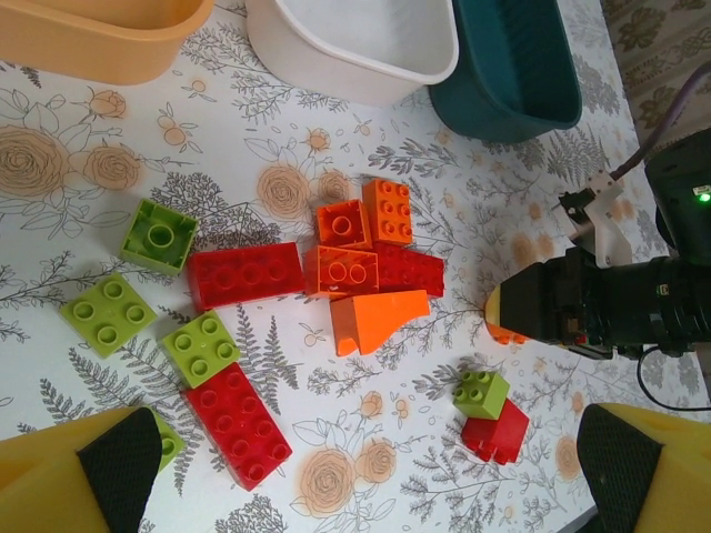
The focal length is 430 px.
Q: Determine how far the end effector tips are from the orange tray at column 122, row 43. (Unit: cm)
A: Distance is 21.3 centimetres.
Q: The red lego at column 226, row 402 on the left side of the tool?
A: Yes.
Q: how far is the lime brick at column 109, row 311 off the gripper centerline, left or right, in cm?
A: 12.6 centimetres to the left, approximately.
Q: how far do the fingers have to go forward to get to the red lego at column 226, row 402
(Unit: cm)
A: About 10.9 centimetres.
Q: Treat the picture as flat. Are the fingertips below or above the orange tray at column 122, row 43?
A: The fingertips appear below the orange tray at column 122, row 43 in the picture.
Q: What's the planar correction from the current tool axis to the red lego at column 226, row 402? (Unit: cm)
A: It's 7.4 centimetres to the left and 9.6 centimetres down in the gripper's frame.
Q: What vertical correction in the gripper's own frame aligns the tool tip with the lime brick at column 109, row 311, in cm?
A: Shift 4.1 centimetres down.
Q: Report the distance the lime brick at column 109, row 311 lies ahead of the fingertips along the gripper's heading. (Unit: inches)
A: About 4.4 inches, forward only.
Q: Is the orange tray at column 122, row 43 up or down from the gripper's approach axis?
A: You'd move up.
